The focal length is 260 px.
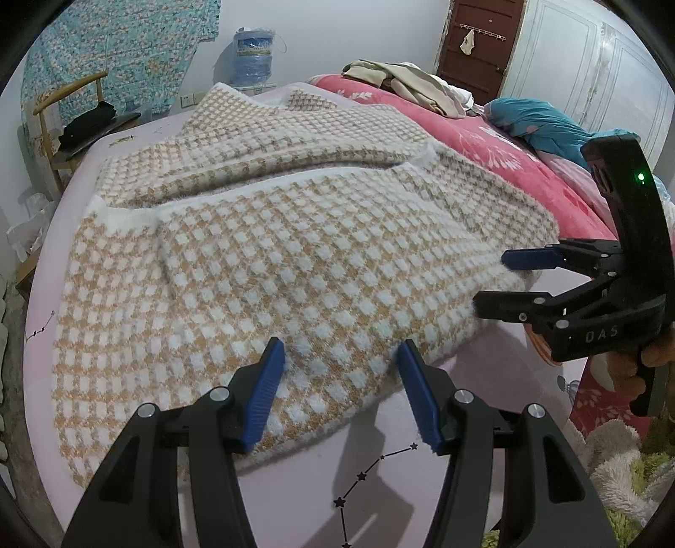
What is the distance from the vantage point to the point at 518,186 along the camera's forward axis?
0.305 meters

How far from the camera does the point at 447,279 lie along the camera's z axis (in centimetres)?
14.9

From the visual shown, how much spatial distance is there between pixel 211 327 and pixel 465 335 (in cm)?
14.2

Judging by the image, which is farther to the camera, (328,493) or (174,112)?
(174,112)

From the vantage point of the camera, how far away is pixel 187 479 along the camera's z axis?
0.071 metres

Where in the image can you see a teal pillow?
(540,122)

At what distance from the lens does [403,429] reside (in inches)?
4.63

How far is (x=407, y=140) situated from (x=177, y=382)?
0.340 m

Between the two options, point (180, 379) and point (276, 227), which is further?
point (276, 227)

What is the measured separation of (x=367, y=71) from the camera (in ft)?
1.654

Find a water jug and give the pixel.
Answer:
(253, 55)

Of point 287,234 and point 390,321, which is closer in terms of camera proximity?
point 390,321

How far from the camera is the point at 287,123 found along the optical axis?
26.5 cm

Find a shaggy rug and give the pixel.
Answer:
[612, 485]

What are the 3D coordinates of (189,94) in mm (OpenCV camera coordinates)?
(-917, -1178, 1085)

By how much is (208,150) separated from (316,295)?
0.200m

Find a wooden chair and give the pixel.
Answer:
[43, 132]

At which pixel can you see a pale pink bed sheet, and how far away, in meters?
[380, 464], 0.105 meters

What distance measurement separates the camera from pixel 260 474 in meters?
0.093

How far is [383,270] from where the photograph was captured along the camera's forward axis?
0.138 meters

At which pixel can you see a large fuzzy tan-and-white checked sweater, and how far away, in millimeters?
(295, 253), 140 millimeters

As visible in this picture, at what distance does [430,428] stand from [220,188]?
20.2 centimetres

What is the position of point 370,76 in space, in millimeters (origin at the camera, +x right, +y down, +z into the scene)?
(83, -529, 501)
